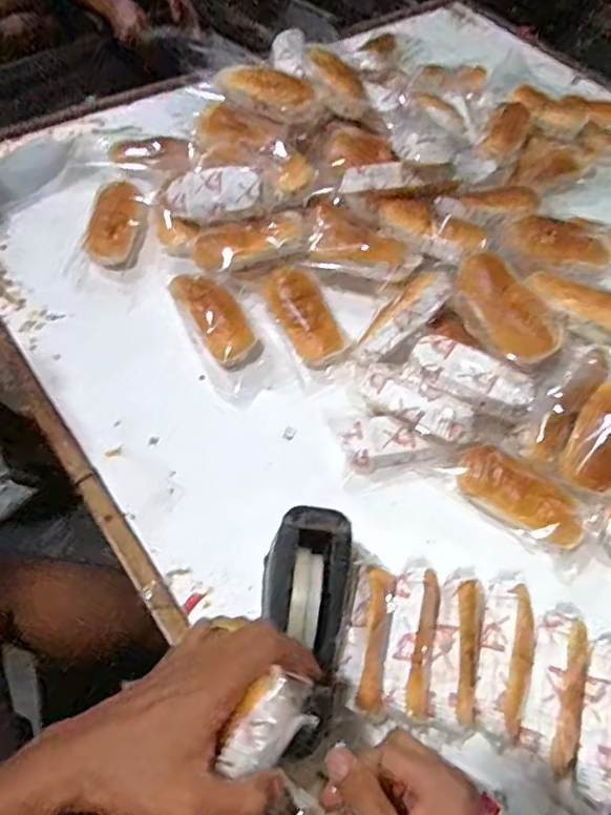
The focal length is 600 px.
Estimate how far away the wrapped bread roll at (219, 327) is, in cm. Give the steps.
Edge pixels: (186, 275), (244, 364)
Real span: about 13.8 cm
Span in the image = sqrt((244 - 186)^2 + (364 - 275)^2) = 106 px
Depth = focal length * real span / span in the image = 600 * 13.8 / 106 = 78.1 cm
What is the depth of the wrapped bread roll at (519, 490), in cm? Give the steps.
Edge pixels: (459, 458), (583, 535)
Real span: about 16.0 cm
Span in the image = sqrt((583 - 459)^2 + (535 - 458)^2) = 146 px
Depth = focal length * real span / span in the image = 600 * 16.0 / 146 = 65.8 cm
